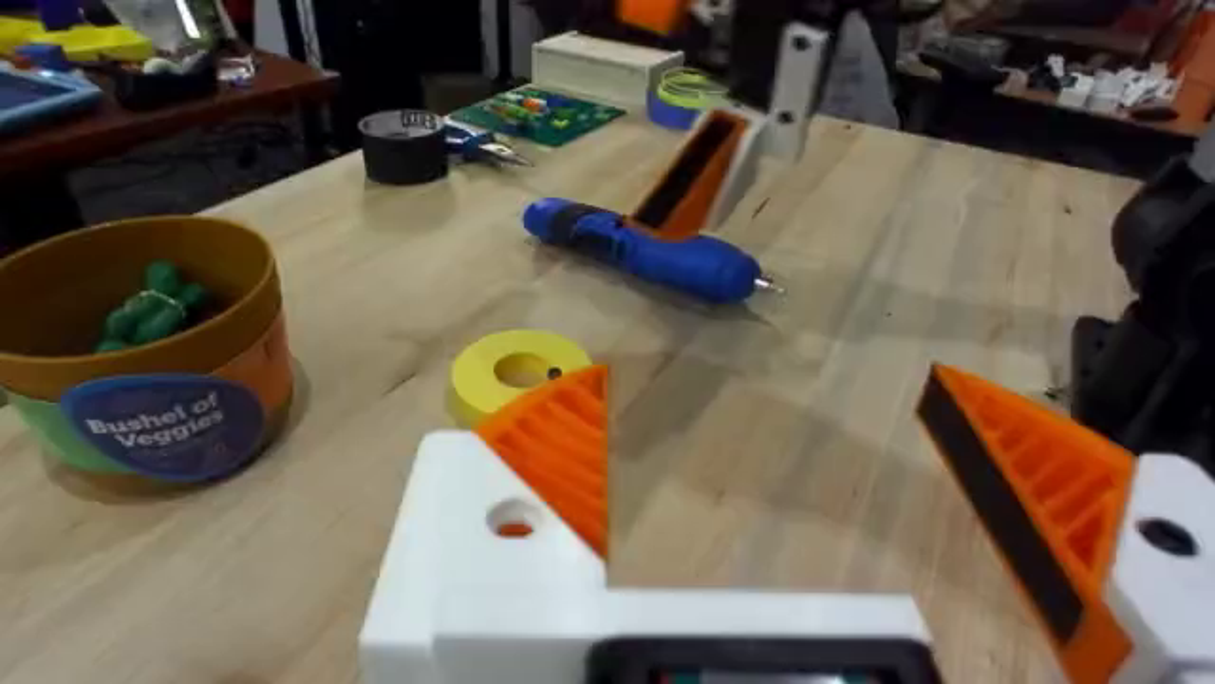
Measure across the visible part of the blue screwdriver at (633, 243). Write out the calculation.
Physical span ≈ 22.2 cm
Edge pixels: (528, 208), (780, 292)
Apparent span = √((780 - 528)² + (292 - 208)²) = 266 px
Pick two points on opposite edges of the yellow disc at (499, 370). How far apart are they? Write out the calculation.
Physical span ≈ 8.6 cm
Edge pixels: (448, 398), (562, 337)
Apparent span = √((562 - 448)² + (398 - 337)²) = 129 px
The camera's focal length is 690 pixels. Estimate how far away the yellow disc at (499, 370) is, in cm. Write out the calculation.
Depth = focal length × physical span / apparent span = 690 × 8.6 / 129 = 46.0 cm
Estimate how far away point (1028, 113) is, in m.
1.672
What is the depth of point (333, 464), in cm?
38.3
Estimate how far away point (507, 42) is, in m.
2.257
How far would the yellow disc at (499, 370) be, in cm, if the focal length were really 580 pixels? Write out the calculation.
Depth = focal length × physical span / apparent span = 580 × 8.6 / 129 = 38.7 cm
